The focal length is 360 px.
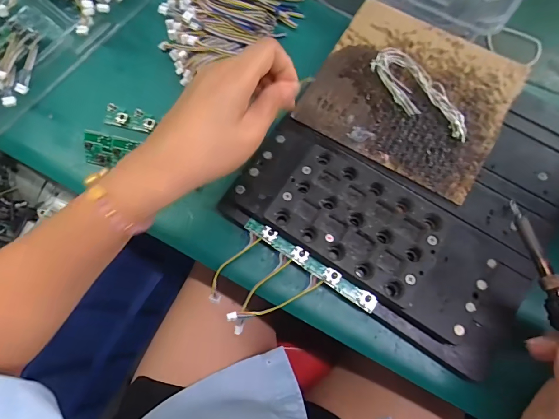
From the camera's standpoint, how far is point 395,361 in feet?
0.934

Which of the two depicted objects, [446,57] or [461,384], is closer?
[461,384]

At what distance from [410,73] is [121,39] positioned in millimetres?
297

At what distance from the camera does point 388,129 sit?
315mm

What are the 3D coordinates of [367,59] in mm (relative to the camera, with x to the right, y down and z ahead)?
(79, -136, 328)

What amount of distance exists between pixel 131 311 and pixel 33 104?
497mm

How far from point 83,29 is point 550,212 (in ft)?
1.445

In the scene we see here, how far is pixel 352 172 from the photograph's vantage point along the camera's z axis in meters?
0.299

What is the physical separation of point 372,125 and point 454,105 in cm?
7.2

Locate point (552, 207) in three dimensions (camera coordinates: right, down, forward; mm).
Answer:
(219, -2, 292)

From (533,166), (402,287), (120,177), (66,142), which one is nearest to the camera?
(120,177)

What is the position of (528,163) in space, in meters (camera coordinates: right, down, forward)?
(0.202, -0.038, 0.297)

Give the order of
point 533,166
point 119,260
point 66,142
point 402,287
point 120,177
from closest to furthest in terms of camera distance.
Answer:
1. point 120,177
2. point 402,287
3. point 533,166
4. point 66,142
5. point 119,260

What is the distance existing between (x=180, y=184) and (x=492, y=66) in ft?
0.933

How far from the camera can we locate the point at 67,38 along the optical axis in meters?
0.372

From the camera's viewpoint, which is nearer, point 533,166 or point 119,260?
point 533,166

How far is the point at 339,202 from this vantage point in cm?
28.9

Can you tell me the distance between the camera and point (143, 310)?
0.762m

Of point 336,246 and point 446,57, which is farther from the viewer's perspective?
point 446,57

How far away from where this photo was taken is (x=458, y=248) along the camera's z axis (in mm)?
279

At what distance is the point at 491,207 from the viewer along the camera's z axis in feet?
0.963

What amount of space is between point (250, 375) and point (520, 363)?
0.281 metres

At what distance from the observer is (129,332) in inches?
29.41
